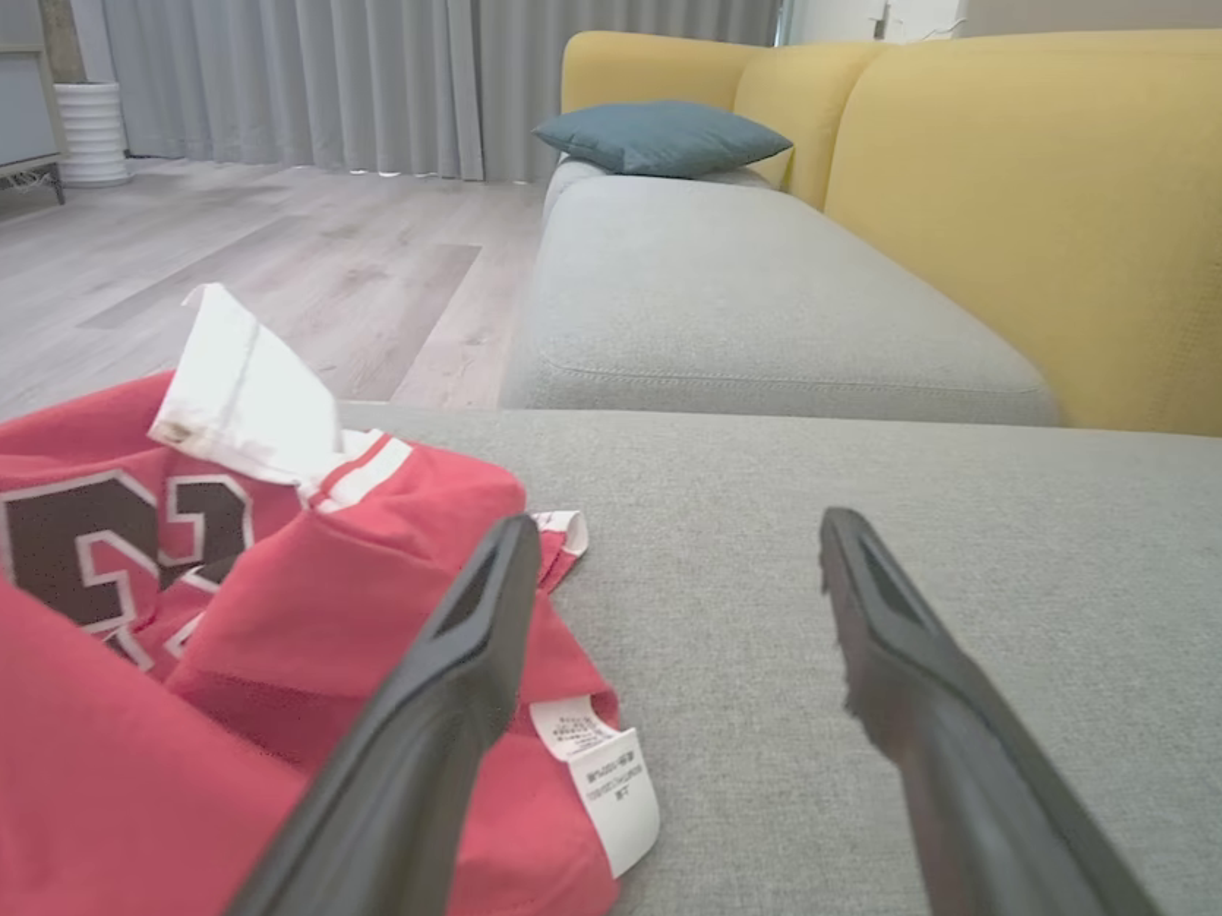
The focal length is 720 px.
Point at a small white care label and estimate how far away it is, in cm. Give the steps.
Pixel: (596, 777)
Opposite edges: (569, 700), (649, 849)
Size in the image = √((649 - 569)² + (849 - 700)²) = 169 px
Real size ≈ 5.1 cm
Depth = focal length × real size / size in the image = 720 × 5.1 / 169 = 21.7 cm
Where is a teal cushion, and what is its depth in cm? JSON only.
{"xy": [662, 138], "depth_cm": 162.4}
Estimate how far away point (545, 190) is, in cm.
337.9
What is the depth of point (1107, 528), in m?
0.378
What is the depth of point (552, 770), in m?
0.207
